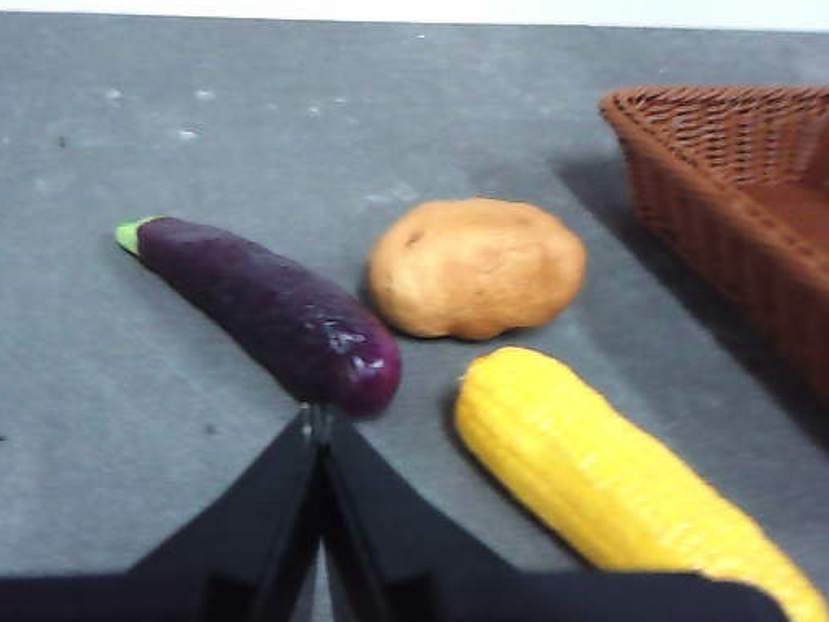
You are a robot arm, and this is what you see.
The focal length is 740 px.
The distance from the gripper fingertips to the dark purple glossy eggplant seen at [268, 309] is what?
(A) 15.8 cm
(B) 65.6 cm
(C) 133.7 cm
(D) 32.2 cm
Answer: (A)
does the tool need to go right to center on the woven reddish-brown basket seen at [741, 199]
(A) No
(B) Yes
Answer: (B)
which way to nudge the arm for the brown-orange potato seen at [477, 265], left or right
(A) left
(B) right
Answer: (B)
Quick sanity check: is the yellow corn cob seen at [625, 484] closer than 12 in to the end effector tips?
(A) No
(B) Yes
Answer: (B)
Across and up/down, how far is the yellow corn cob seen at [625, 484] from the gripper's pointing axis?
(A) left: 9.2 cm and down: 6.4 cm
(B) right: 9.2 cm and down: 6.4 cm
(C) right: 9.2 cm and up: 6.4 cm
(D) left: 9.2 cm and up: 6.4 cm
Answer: (B)
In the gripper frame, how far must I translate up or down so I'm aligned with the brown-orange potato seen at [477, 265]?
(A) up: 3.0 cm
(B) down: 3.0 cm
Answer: (B)
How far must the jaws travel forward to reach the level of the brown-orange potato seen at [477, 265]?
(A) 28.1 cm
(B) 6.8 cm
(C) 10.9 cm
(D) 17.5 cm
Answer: (D)
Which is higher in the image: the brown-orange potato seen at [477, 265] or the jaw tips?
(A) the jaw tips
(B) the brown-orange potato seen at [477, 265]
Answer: (B)
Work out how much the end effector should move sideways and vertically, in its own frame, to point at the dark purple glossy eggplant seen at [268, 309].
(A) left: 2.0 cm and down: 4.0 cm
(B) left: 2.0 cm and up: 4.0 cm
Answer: (A)
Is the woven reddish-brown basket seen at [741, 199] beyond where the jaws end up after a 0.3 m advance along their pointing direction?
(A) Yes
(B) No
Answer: (B)
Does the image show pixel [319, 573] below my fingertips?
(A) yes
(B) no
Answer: (A)
